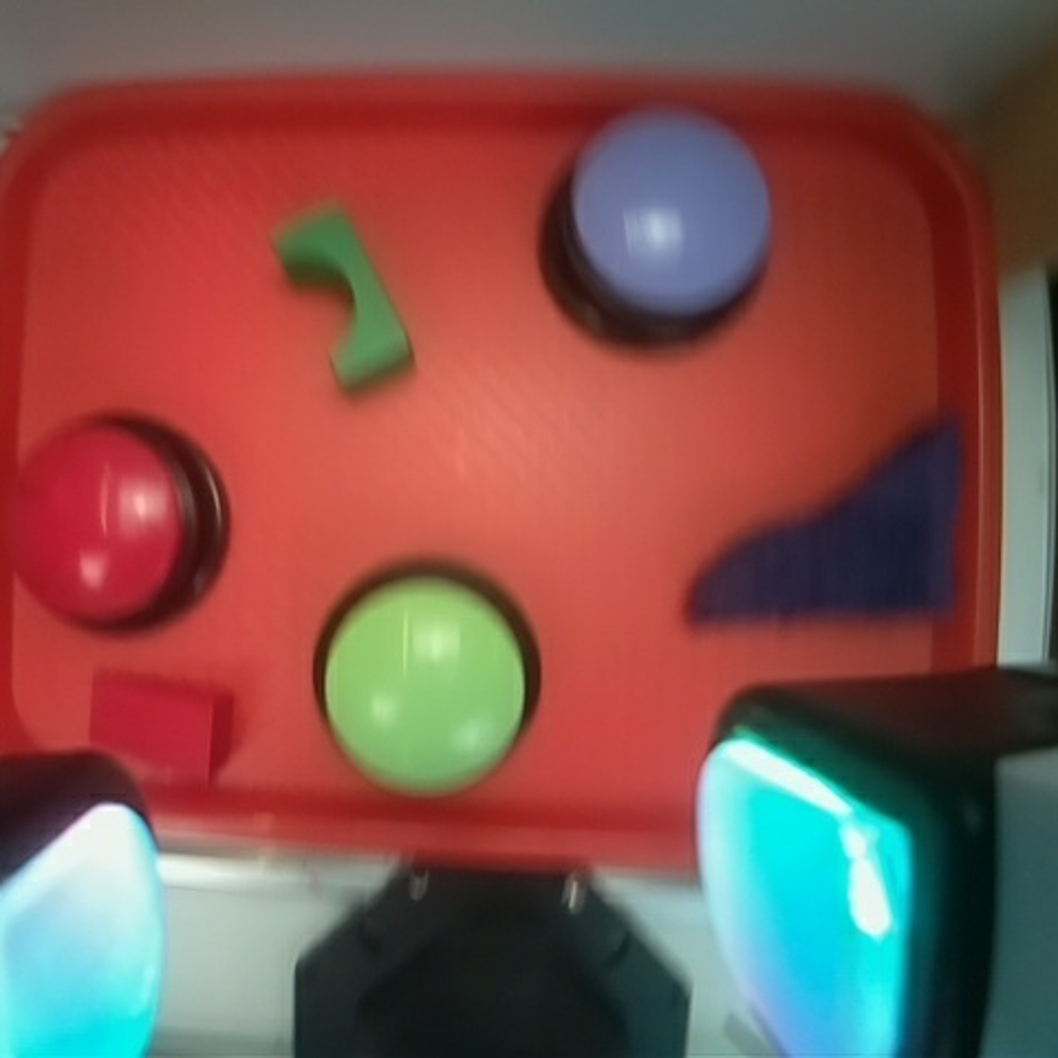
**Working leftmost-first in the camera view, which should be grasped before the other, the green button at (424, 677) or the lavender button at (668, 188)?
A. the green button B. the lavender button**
A

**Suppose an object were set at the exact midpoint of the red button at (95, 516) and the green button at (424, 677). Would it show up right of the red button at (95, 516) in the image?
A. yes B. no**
A

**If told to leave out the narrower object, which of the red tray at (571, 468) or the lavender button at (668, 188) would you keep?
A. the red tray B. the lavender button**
A

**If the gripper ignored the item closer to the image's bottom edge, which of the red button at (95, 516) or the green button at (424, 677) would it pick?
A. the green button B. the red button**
B

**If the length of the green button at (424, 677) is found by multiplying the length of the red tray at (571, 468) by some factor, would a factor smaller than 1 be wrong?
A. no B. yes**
A

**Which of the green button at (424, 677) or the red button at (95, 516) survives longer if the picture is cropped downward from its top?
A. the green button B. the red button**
A

